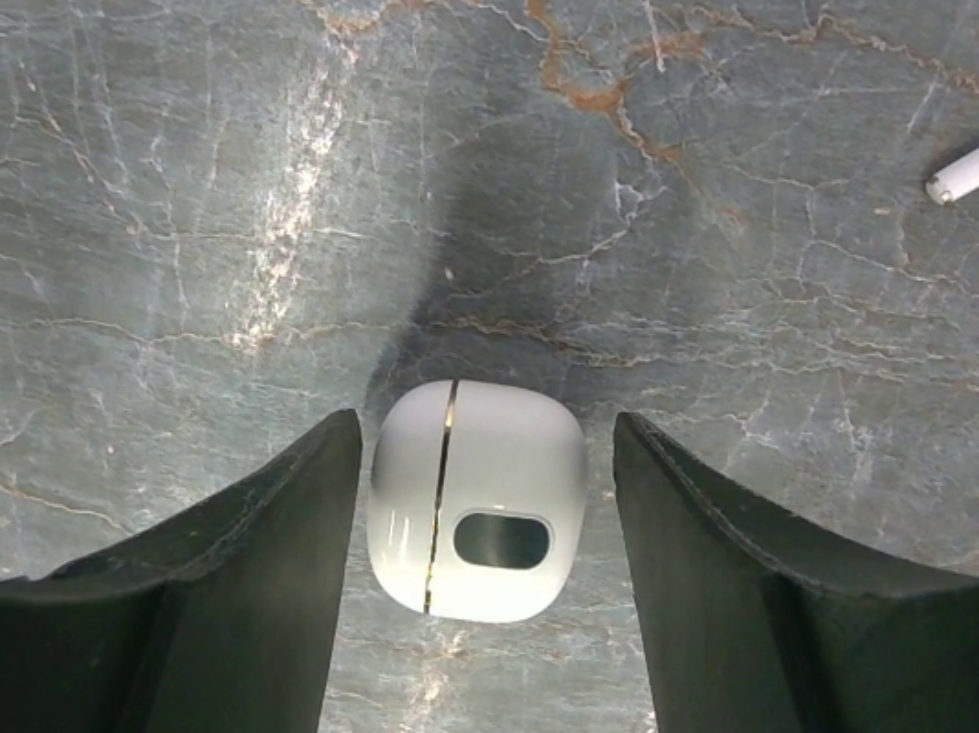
> The white pill-shaped charging case width (centimetres)?
4.2 centimetres.
> How much distance separates the camera from the white pill-shaped charging case (centimetres)?
13.7 centimetres.
